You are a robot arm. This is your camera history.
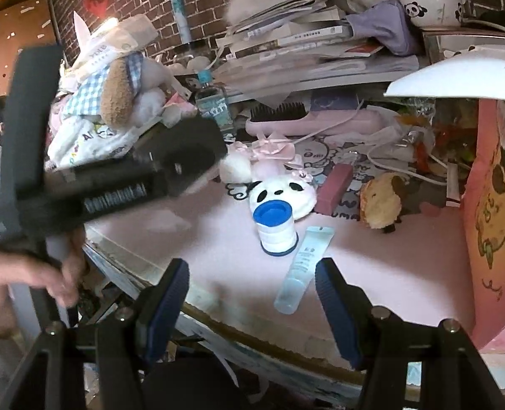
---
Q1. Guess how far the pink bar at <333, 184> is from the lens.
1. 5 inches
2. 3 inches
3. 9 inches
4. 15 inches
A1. 3

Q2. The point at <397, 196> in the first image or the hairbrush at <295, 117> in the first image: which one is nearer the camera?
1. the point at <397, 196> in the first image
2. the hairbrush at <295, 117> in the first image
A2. 1

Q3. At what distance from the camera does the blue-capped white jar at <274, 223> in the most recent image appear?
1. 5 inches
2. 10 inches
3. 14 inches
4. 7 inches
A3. 4

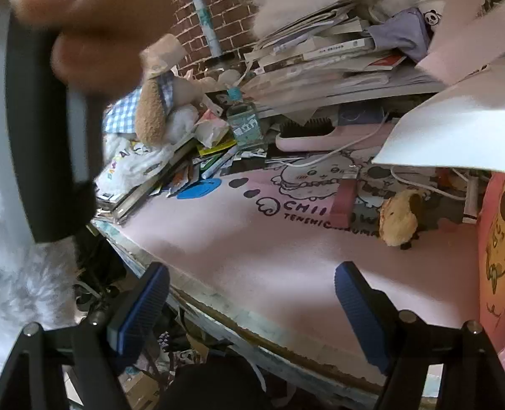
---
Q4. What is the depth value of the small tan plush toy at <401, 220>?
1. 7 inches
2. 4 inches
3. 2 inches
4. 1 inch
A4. 1

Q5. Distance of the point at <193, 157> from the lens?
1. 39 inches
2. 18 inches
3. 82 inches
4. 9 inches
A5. 2

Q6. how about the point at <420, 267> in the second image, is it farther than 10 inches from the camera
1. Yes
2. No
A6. 2

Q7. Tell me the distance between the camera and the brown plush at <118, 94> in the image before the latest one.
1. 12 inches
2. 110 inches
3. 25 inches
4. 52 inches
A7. 1

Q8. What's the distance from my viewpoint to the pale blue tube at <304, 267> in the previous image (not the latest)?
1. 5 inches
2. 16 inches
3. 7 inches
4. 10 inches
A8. 3

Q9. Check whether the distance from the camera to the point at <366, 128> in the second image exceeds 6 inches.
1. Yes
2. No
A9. 1

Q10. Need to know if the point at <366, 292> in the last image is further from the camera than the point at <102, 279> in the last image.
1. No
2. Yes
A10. 1

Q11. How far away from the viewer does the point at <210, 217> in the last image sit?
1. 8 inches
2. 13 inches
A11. 2

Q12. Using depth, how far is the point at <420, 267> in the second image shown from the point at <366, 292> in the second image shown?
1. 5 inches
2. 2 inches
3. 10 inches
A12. 1

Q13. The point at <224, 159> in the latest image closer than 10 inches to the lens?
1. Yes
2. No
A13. 2

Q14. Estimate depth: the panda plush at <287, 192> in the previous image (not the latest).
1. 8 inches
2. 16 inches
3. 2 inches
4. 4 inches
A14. 1

